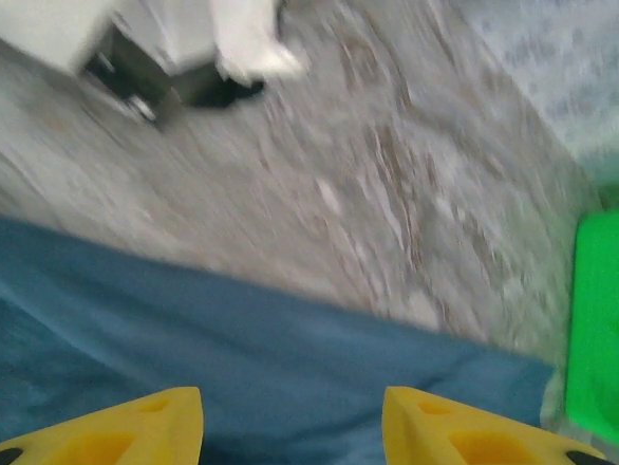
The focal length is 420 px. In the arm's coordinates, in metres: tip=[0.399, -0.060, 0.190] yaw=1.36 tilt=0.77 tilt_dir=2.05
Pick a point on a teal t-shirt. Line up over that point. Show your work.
Teal t-shirt: at (260, 359)
Spot straight below the gripper: (109, 320)
Error right in the picture ≈ 0.102 m
Error up in the picture ≈ -0.037 m
Picture right, in the arm's axes = (cos(yaw), sin(yaw)) = (cos(1.36), sin(1.36)) = (0.209, 0.978)
Picture up, in the arm's axes = (-sin(yaw), cos(yaw)) = (-0.978, 0.209)
Move = error right × picture right + error up × picture up = 0.102 × (0.209, 0.978) + (-0.037) × (-0.978, 0.209) = (0.058, 0.092) m
Goal = tip + move = (0.399, -0.060) + (0.058, 0.092) = (0.457, 0.032) m
Distance to move = √(0.058² + 0.092²) = 0.109 m
Lined up already (within 0.02 m)? 0.109 ≥ 0.02, so no
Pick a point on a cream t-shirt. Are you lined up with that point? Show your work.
Cream t-shirt: at (251, 40)
Spot straight below the gripper: (109, 320)
Error right in the picture ≈ 0.056 m
Error up in the picture ≈ 0.149 m
Picture right, in the arm's axes = (cos(yaw), sin(yaw)) = (cos(1.36), sin(1.36)) = (0.209, 0.978)
Picture up, in the arm's axes = (-sin(yaw), cos(yaw)) = (-0.978, 0.209)
Move = error right × picture right + error up × picture up = 0.056 × (0.209, 0.978) + 0.149 × (-0.978, 0.209) = (-0.134, 0.086) m
Goal = tip + move = (0.399, -0.060) + (-0.134, 0.086) = (0.265, 0.026) m
Distance to move = √((-0.134)² + 0.086²) = 0.159 m
Lined up (within 0.02 m)? 0.159 ≥ 0.02, so no
